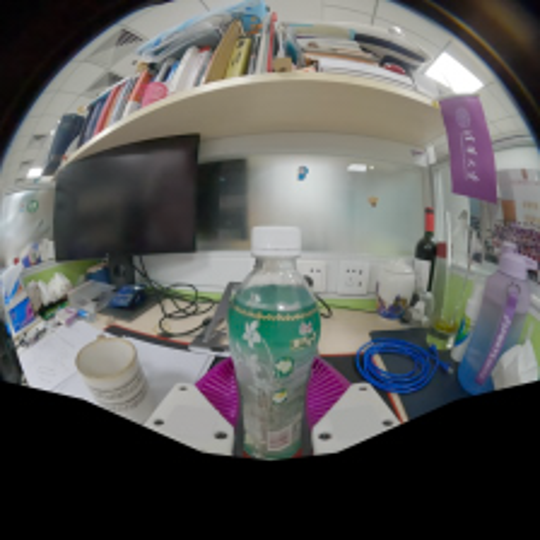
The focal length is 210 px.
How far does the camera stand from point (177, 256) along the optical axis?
22.52 inches

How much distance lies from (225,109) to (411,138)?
461mm

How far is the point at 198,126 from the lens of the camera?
402 mm

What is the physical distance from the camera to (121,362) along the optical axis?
20.2cm

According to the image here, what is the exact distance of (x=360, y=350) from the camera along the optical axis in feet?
1.098

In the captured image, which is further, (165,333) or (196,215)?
(196,215)

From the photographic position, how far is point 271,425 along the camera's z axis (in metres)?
0.118

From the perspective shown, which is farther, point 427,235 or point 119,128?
point 427,235

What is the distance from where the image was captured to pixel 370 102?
26.4 centimetres

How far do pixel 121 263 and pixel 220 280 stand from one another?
1.095 feet

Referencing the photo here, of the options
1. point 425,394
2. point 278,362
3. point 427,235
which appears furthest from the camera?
point 427,235

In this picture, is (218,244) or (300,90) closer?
(300,90)

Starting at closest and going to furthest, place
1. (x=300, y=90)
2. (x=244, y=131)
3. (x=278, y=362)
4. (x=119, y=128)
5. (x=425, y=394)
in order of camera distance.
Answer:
(x=278, y=362) → (x=425, y=394) → (x=300, y=90) → (x=119, y=128) → (x=244, y=131)

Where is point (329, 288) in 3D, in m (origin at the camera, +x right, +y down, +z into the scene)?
(0.149, 0.048, 0.525)

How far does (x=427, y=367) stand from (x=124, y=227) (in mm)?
748

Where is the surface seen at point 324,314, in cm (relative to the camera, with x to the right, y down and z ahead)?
(13.1, 11.1, 49.9)

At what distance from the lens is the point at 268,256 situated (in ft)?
0.359

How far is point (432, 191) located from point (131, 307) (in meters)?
0.890

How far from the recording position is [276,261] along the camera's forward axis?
0.111 metres

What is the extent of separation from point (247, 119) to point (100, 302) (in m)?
0.600

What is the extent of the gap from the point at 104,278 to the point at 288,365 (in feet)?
2.313

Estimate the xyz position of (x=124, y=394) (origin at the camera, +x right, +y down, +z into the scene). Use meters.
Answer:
(-0.150, 0.128, 0.144)

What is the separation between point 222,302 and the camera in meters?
0.450
